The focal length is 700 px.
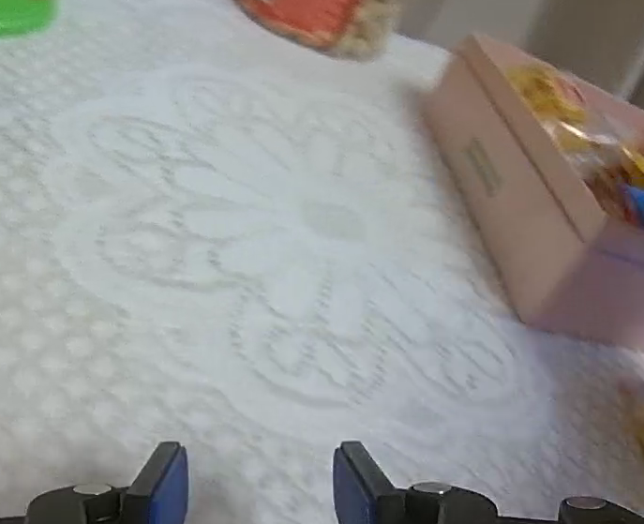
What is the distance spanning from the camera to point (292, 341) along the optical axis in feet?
0.851

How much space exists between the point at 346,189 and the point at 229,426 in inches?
6.70

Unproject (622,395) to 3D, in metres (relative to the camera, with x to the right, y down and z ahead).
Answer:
(0.151, 0.064, 0.323)

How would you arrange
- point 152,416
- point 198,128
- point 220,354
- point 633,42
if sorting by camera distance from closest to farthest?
point 152,416 → point 220,354 → point 198,128 → point 633,42

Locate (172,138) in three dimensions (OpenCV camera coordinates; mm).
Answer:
(-71, -60, 330)

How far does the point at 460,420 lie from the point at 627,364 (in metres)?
0.134

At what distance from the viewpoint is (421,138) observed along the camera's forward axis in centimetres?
43.8

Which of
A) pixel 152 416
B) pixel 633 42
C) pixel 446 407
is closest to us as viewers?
pixel 152 416

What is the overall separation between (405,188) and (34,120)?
0.196 m

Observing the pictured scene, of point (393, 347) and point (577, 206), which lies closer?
point (393, 347)

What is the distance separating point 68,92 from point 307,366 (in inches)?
7.19

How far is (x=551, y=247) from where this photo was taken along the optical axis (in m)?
0.321

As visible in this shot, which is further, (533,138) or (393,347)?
(533,138)

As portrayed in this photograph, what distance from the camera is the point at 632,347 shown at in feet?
1.165

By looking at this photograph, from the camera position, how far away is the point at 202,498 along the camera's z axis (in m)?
0.194

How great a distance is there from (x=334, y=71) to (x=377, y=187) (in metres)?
0.126

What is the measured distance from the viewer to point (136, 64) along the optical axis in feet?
1.201

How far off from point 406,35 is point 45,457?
0.510 m

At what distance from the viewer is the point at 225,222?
0.971 ft

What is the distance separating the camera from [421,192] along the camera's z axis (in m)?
0.386

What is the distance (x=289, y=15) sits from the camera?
463 mm

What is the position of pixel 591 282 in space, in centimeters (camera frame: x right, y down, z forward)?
(12.7, 0.9, 31.5)

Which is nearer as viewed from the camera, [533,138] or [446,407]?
[446,407]
